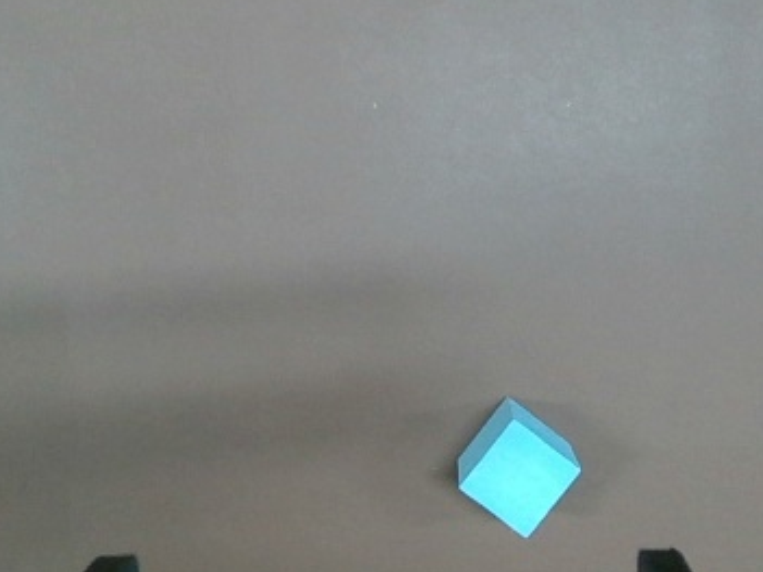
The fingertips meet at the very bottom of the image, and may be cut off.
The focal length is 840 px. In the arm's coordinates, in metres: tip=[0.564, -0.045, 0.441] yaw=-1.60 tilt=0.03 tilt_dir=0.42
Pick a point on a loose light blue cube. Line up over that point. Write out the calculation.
Loose light blue cube: at (518, 470)
Spot straight below the gripper: (437, 285)
Error right in the image ≈ 0.053 m
Error up in the image ≈ -0.118 m
Image right, in the arm's axes = (cos(yaw), sin(yaw)) = (cos(-1.60), sin(-1.60)) = (-0.029, -1.000)
Image up, in the arm's axes = (-sin(yaw), cos(yaw)) = (1.000, -0.029)
Move = error right * image right + error up * image up = 0.053 * (-0.029, -1.000) + (-0.118) * (1.000, -0.029) = (-0.120, -0.050) m
New position = tip + move = (0.564, -0.045) + (-0.120, -0.050) = (0.444, -0.095) m
Distance to move = sqrt((-0.120)^2 + (-0.050)^2) = 0.130 m
Lined up to begin with (within 0.02 m)? 0.130 >= 0.02, so no
